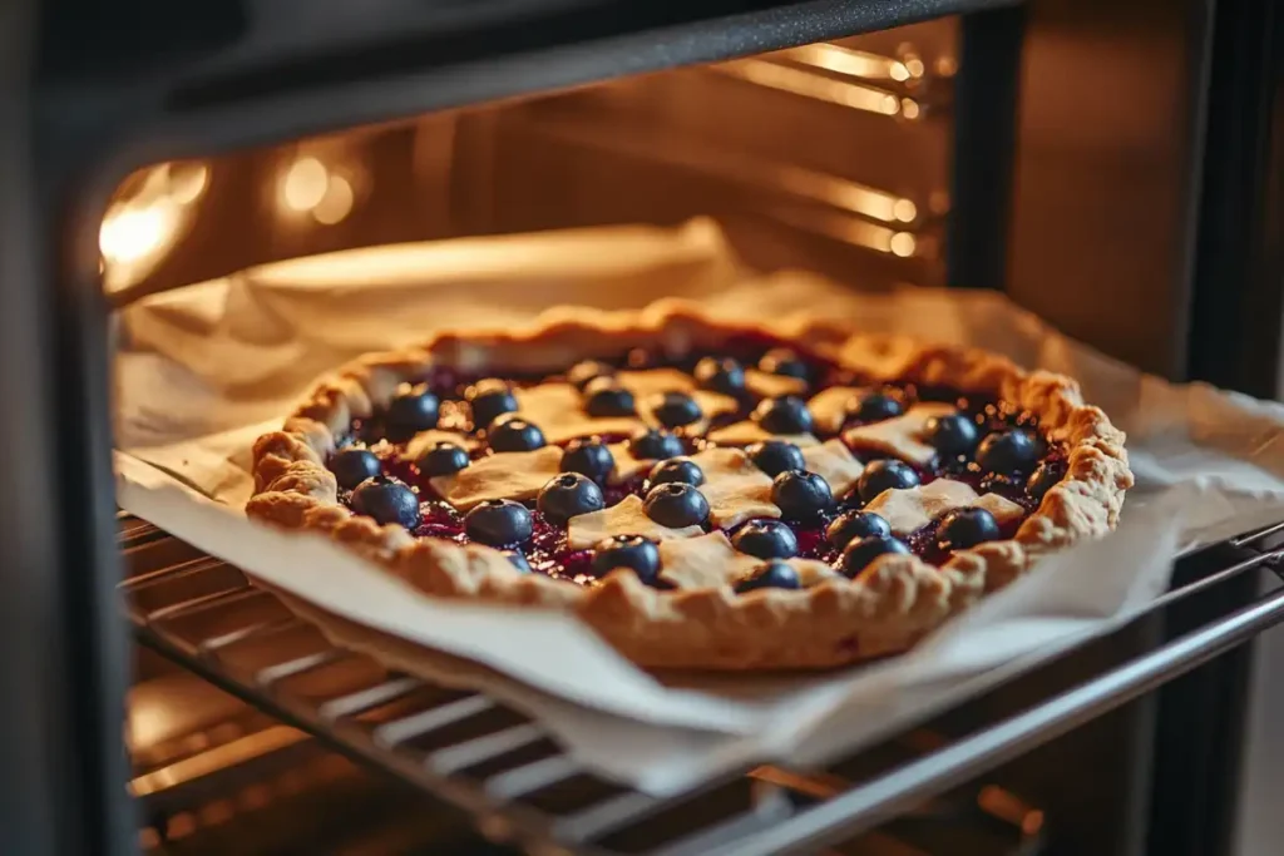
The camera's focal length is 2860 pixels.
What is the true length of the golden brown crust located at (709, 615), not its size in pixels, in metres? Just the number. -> 0.242
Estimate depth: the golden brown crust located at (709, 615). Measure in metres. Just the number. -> 0.761
